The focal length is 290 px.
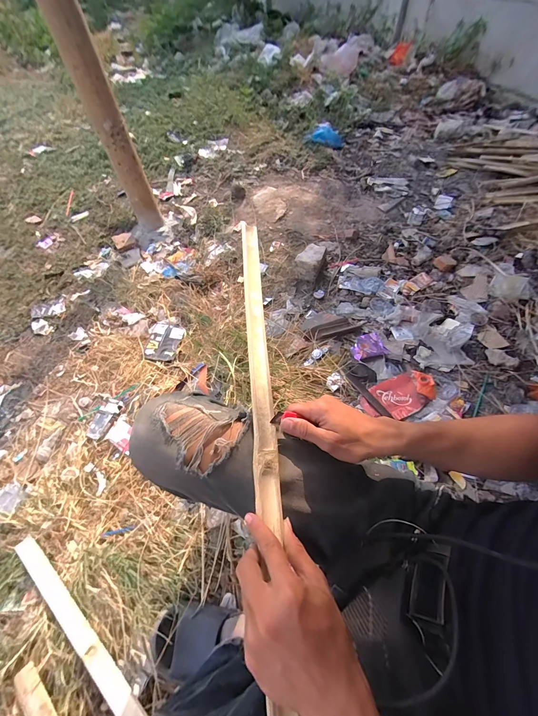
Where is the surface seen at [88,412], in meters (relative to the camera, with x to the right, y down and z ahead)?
(-0.562, 0.172, 0.897)

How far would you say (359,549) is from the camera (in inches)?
15.32

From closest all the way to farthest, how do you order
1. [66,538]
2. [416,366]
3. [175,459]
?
[175,459] < [66,538] < [416,366]

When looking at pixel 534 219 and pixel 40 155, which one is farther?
pixel 40 155

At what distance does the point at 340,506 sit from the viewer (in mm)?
371

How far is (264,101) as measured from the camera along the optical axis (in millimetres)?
1927

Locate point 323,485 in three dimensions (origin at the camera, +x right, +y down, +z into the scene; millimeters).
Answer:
(69, 163, 367)

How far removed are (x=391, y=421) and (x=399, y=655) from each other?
0.238 meters

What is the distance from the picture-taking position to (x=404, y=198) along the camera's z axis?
1.394m

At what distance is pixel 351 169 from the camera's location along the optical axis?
154.2cm

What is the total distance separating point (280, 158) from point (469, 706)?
193.4cm

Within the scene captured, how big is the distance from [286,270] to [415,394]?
702 millimetres

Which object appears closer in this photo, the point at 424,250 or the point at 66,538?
the point at 66,538

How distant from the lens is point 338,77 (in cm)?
200.4

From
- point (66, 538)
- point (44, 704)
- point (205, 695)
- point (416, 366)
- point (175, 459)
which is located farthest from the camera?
point (416, 366)

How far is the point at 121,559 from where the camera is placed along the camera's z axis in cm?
66.1

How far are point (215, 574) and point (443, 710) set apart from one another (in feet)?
1.702

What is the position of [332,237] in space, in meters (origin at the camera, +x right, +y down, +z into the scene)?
(0.294, -0.558, 1.328)

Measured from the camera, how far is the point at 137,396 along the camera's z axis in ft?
2.888

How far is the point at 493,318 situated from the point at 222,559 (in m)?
1.177

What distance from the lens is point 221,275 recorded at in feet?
3.914

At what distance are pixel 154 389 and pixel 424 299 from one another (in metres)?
1.048

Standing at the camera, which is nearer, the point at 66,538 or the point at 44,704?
the point at 44,704
